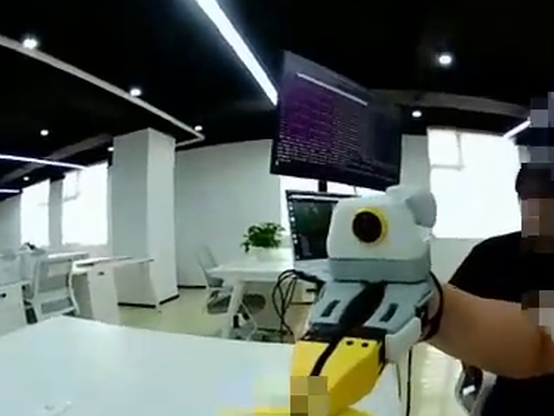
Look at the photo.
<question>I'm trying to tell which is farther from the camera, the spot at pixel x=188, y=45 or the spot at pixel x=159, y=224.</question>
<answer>spot at pixel x=159, y=224</answer>
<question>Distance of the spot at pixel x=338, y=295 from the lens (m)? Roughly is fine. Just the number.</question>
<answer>0.2</answer>
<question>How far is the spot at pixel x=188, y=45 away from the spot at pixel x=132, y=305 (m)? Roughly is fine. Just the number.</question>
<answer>3.5</answer>
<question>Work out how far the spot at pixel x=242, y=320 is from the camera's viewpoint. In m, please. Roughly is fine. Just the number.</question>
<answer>2.5</answer>
